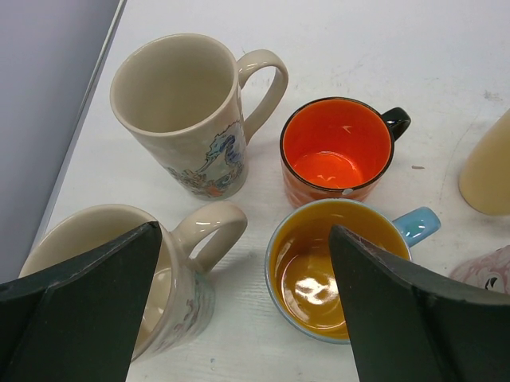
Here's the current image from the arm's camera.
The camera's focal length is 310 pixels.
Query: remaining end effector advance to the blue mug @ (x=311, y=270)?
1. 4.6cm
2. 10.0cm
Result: 1. 4.6cm
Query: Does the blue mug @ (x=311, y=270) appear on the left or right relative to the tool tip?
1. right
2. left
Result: 1. right
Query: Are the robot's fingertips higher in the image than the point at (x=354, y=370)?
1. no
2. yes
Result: 2. yes
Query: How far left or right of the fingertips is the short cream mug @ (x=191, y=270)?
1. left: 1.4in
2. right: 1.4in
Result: 1. left: 1.4in
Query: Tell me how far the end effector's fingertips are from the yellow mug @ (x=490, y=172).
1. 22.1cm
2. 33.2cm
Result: 1. 22.1cm
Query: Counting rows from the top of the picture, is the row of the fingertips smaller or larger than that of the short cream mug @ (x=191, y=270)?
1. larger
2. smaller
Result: 2. smaller
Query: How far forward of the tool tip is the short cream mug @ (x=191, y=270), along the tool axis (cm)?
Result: 0.8cm
